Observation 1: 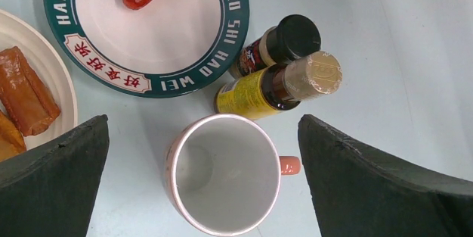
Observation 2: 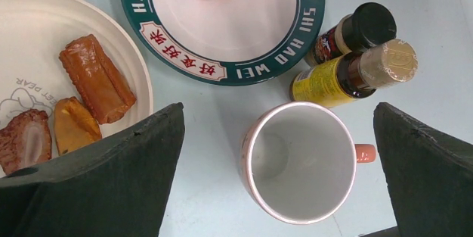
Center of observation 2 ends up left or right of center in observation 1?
Left

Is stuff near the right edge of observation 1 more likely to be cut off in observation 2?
Yes

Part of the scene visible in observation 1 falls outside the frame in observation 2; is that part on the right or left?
Right

